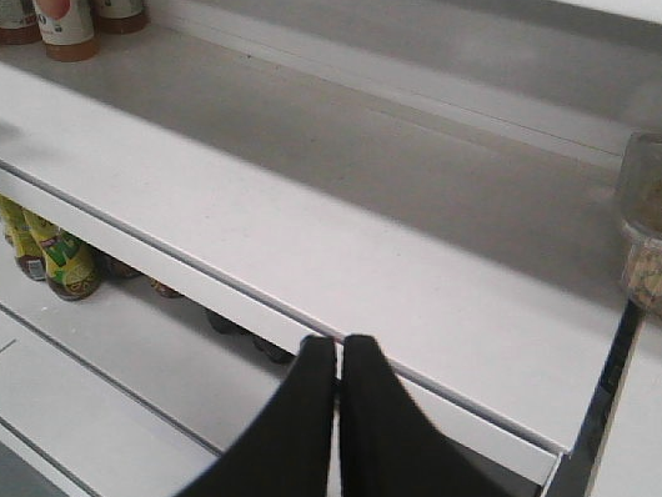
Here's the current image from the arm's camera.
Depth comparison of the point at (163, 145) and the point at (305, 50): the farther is the point at (305, 50).
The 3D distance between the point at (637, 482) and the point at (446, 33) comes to 46.1 cm.
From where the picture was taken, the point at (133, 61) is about 80.0 cm away.
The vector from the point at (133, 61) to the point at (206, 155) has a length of 25.5 cm.
